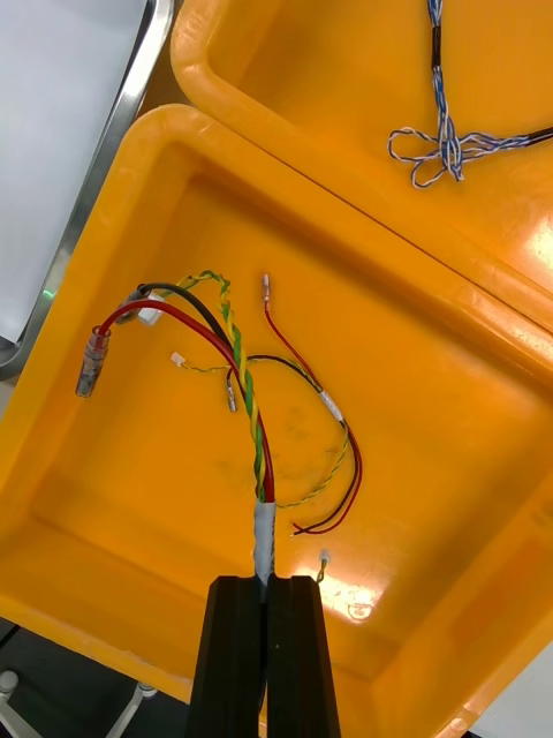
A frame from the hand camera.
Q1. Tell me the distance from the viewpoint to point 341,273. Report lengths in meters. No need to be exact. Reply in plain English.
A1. Point 341,273 has a depth from the camera of 0.28 meters.

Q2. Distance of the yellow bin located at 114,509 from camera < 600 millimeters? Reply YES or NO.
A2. YES

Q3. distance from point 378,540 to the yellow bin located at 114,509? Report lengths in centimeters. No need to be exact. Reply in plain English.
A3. The segment joining point 378,540 and the yellow bin located at 114,509 has a length of 19 centimeters.

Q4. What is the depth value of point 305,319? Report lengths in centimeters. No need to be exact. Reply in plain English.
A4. Point 305,319 is at a depth of 28 centimeters.

